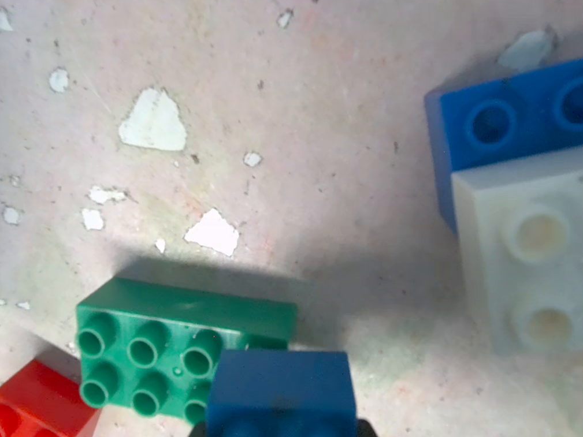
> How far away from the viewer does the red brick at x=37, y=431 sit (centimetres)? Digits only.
13.0
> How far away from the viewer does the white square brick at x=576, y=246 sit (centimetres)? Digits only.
7.0
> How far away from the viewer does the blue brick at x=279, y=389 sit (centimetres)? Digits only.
8.7
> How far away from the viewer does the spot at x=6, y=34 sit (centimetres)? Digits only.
11.5
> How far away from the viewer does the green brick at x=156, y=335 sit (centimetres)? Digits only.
11.1
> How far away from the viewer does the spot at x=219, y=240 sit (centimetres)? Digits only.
12.3
